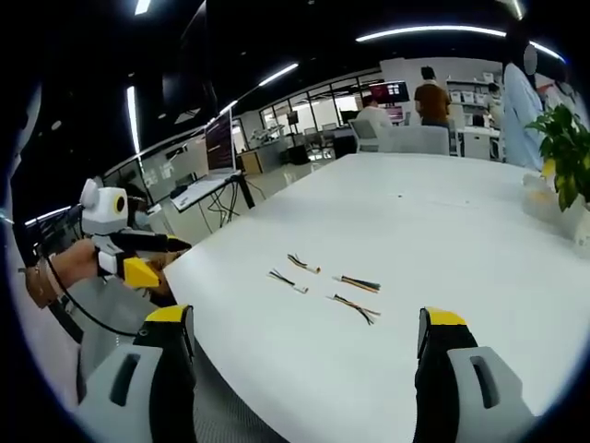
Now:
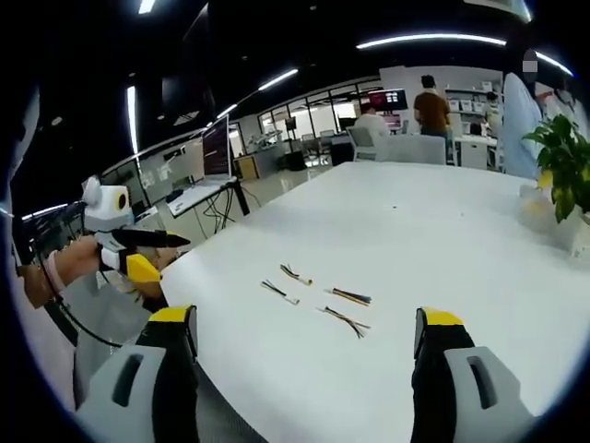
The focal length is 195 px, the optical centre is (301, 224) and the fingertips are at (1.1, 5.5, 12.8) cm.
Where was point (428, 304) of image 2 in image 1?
[432, 299]
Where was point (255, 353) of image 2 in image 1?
[263, 344]
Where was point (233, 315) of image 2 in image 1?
[240, 306]
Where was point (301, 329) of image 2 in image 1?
[310, 318]
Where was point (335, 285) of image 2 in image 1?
[343, 273]
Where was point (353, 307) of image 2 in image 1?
[362, 294]
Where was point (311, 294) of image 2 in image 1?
[319, 282]
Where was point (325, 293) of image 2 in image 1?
[334, 281]
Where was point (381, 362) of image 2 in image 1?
[391, 349]
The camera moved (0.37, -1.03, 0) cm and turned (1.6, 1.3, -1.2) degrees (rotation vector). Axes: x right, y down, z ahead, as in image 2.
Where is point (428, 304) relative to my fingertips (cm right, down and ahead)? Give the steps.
In image 1: (432, 299)
Lens distortion: too large to triangulate
Depth by eye ≈ 23.3 cm
Right of the camera ≈ 19.4 cm
Down from the camera ≈ 12.1 cm
Offset = (right, down, depth) - fingertips = (19.4, 12.1, 23.3) - (1.1, 5.5, 12.8) = (18.3, 6.6, 10.5) cm
Between the fingers? no
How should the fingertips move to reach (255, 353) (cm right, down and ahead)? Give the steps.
In image 1: (263, 344)
Lens distortion: too large to triangulate
Depth by eye ≈ 23.4 cm
Right of the camera ≈ -6.6 cm
Down from the camera ≈ 18.9 cm
Offset = (right, down, depth) - fingertips = (-6.6, 18.9, 23.4) - (1.1, 5.5, 12.8) = (-7.7, 13.4, 10.6) cm
Between the fingers? no
